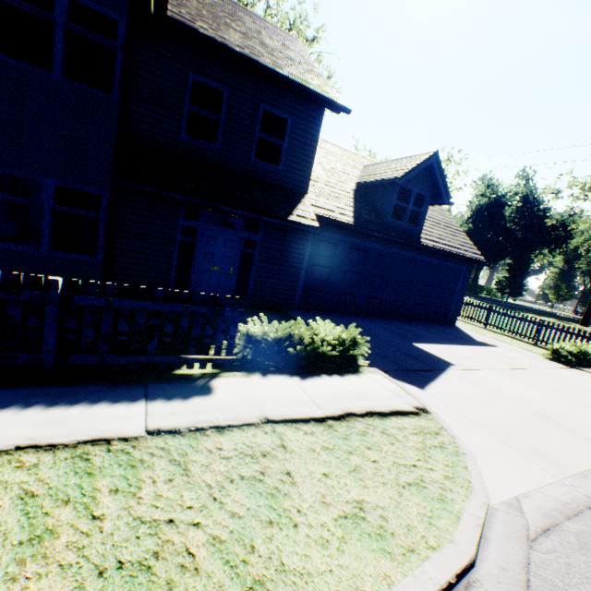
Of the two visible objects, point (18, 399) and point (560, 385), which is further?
point (560, 385)

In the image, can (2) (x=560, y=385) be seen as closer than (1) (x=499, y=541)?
No

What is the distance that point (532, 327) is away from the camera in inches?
587

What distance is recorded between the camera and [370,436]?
382cm

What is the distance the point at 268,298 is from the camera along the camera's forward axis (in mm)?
10320

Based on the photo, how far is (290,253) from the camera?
33.7 feet

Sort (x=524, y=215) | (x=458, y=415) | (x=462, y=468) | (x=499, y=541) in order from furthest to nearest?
(x=524, y=215) > (x=458, y=415) > (x=462, y=468) > (x=499, y=541)

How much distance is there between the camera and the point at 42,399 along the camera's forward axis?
3213mm

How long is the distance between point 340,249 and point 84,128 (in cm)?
811

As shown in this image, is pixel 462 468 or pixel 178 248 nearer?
pixel 462 468

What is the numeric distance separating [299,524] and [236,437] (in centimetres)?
114

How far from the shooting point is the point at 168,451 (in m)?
2.86

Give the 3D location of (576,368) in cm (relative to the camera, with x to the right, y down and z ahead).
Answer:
(1041, 272, 1094)

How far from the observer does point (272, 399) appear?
4.20 meters

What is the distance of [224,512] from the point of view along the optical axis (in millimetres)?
2357

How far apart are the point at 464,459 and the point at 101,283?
850 centimetres

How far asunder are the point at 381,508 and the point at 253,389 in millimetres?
2250

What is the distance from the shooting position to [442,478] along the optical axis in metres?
3.30

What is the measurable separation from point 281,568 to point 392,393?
12.0 ft

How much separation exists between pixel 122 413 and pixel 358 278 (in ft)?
32.6

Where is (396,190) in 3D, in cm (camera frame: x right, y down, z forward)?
(407, -422, 1191)

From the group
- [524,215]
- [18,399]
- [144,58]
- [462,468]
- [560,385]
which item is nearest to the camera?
[18,399]

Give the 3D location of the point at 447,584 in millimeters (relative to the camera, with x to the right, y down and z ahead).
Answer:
(1132, 2156, 2201)
